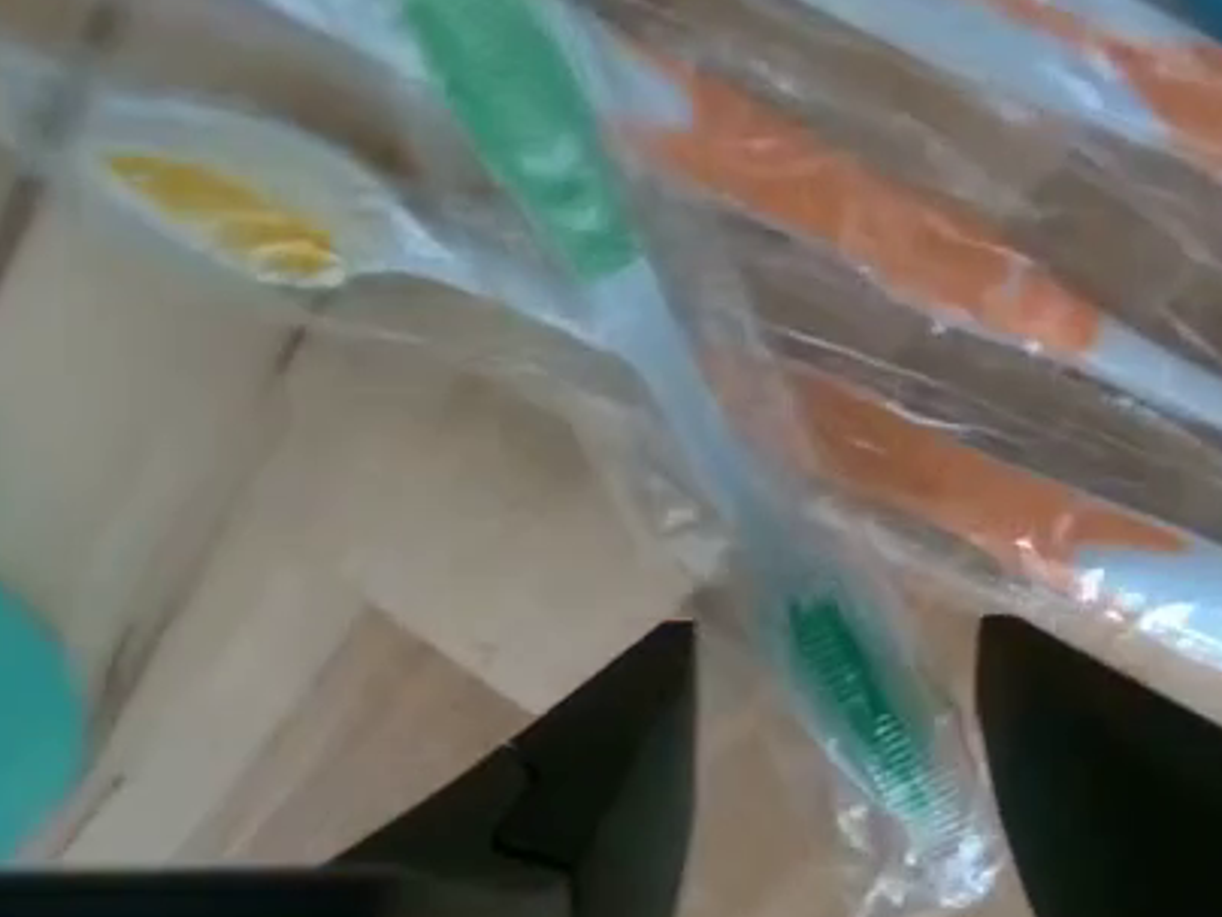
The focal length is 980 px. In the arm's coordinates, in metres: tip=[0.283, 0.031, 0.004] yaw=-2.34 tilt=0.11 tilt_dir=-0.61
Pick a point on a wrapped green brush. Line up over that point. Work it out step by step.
Wrapped green brush: at (818, 682)
Spot straight below the gripper: (845, 606)
Offset right in the image ≈ -0.004 m
Offset up in the image ≈ -0.012 m
Image right, in the arm's axes = (cos(yaw), sin(yaw)) = (cos(-2.34), sin(-2.34)) = (-0.696, -0.718)
Image up, in the arm's axes = (-sin(yaw), cos(yaw)) = (0.718, -0.696)
Move = offset right · image right + offset up · image up = -0.004 · (-0.696, -0.718) + (-0.012) · (0.718, -0.696) = (-0.006, 0.011) m
Target = tip + move = (0.283, 0.031) + (-0.006, 0.011) = (0.277, 0.042) m
Length of the move = √((-0.006)² + 0.011²) = 0.013 m
Lined up before moving (within 0.02 m)? 0.013 < 0.02, so yes
